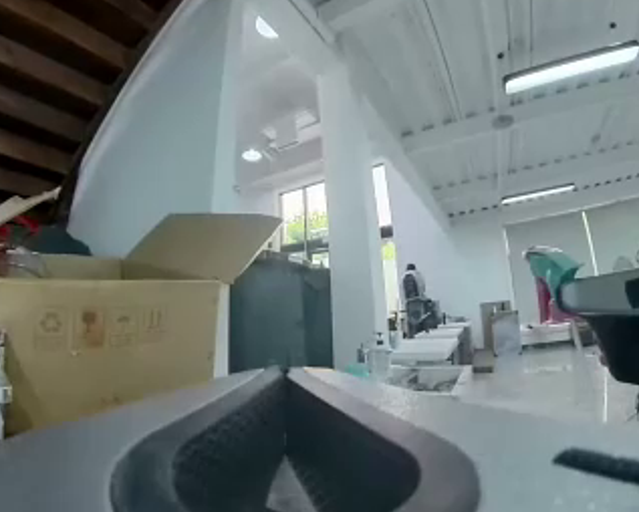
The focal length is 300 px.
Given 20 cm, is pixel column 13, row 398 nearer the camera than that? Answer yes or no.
No

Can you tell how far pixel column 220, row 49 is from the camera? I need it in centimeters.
111.3

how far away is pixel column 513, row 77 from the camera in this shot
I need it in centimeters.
183.5

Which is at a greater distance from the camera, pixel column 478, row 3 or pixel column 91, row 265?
pixel column 478, row 3

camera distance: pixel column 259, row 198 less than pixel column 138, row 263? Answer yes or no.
No

